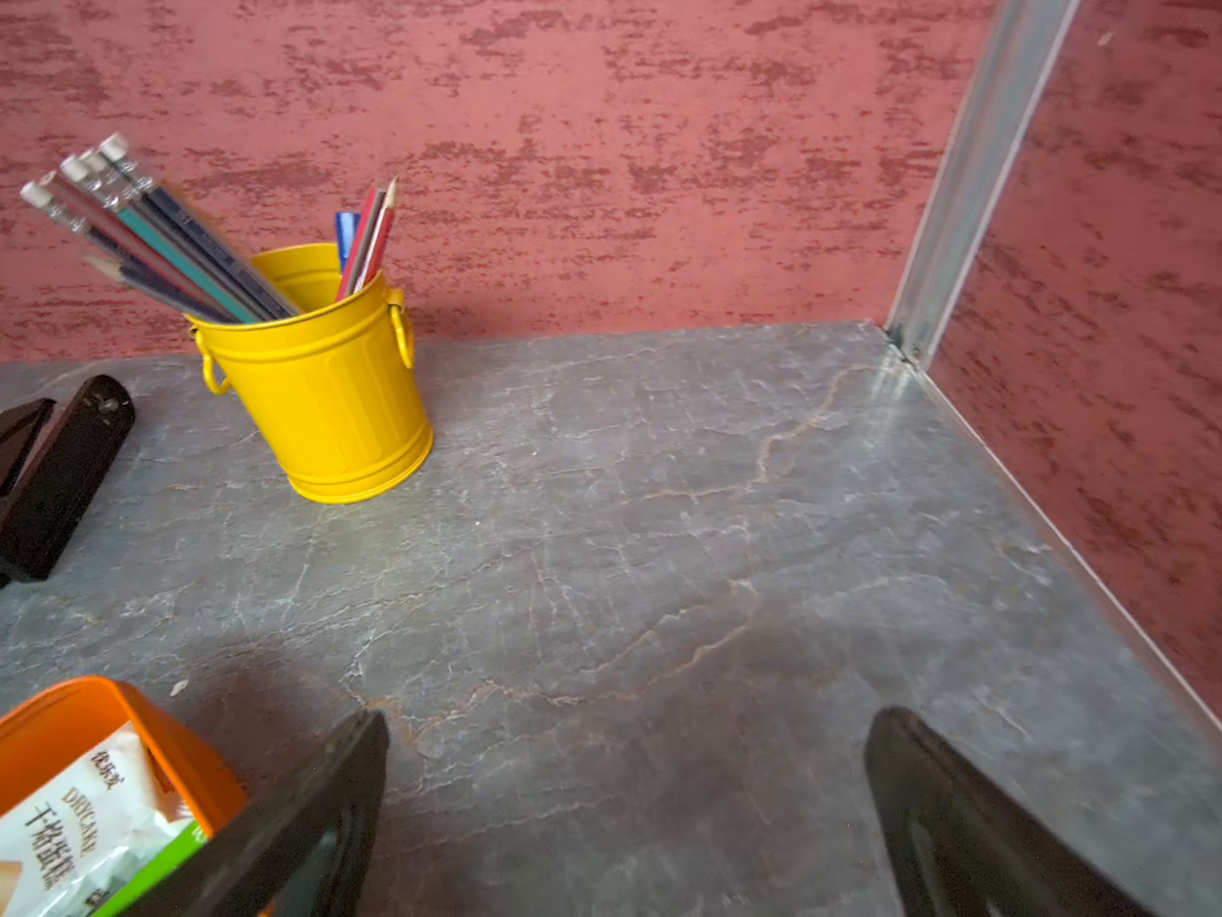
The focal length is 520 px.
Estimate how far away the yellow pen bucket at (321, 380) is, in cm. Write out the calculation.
True size ≈ 10.0 cm
Edge pixels: (259, 429), (403, 305)
Size in the image = sqrt((403 - 259)^2 + (429 - 305)^2) = 190 px
Depth = focal length * true size / size in the image = 520 * 10.0 / 190 = 27.4 cm
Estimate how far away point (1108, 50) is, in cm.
29.7
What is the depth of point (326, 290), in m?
0.315
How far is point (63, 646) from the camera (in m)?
0.257
